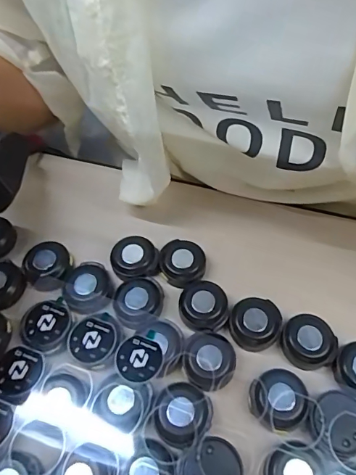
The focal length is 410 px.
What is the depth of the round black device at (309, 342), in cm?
23.6
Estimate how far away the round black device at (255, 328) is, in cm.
24.2
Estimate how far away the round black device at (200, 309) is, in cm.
24.7
